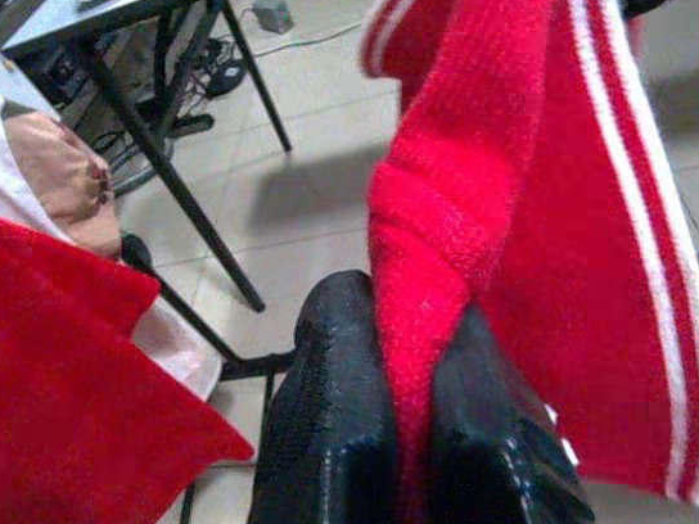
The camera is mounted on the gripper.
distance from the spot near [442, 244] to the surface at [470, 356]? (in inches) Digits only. 0.6
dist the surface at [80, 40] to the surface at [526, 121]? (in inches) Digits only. 31.4
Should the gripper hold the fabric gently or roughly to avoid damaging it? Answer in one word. Gently
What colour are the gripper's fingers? The gripper's fingers are black.
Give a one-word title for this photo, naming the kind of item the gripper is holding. Clothing
